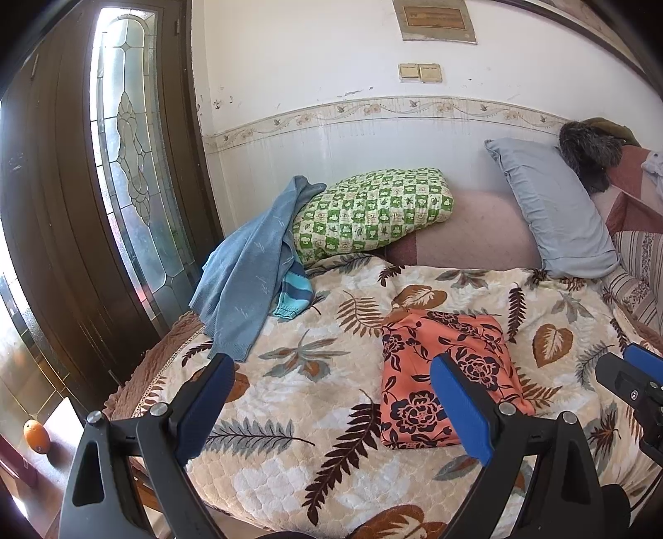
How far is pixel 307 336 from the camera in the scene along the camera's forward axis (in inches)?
20.74

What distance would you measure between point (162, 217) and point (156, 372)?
701 millimetres

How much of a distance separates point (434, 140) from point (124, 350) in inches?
56.03

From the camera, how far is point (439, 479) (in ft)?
0.78

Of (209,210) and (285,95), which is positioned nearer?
(285,95)

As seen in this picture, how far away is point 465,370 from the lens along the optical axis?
13.25 inches

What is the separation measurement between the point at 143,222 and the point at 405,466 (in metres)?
1.08

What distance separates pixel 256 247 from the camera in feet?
2.20

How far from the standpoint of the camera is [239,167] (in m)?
1.10

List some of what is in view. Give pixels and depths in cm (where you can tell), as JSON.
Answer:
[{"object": "leaf-patterned bedspread", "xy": [290, 373], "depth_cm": 43.2}, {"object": "blue sweater", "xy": [249, 265], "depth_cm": 65.5}, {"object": "green checked pillow", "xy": [369, 211], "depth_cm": 69.4}, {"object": "grey-blue pillow", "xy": [555, 211]}]

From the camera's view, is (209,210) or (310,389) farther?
(209,210)

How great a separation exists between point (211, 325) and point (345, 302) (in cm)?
33.4

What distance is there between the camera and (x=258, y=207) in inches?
47.03

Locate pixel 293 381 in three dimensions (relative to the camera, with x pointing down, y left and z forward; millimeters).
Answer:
(162, 62, 404)

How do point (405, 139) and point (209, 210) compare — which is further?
point (209, 210)

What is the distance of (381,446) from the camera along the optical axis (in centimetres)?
29.7

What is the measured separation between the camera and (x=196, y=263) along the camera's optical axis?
1075mm

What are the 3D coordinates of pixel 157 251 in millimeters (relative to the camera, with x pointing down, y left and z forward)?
(-136, 706, 856)
